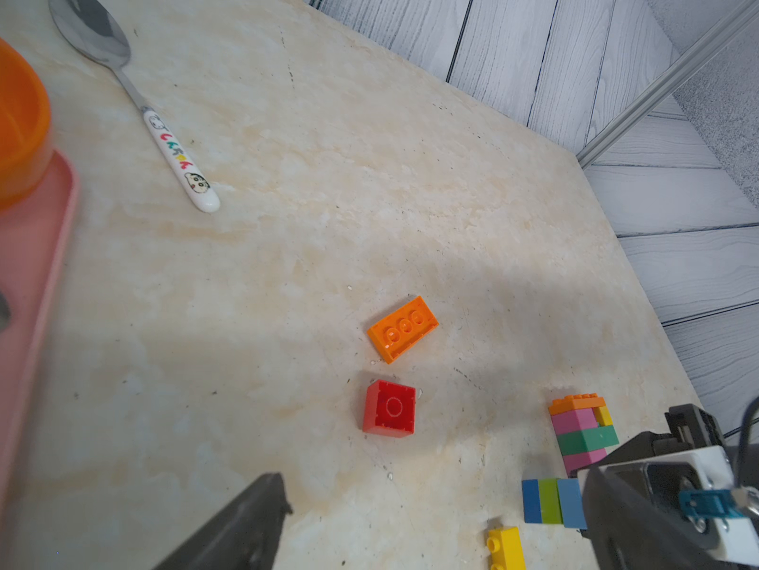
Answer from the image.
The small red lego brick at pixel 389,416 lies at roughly 224 mm from the camera.
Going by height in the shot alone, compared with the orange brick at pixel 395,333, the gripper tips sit lower.
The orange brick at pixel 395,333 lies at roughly 267 mm from the camera.
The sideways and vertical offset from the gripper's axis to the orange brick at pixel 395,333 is 26 mm left and 55 mm down.
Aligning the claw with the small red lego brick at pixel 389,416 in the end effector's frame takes 26 mm left and 80 mm down.
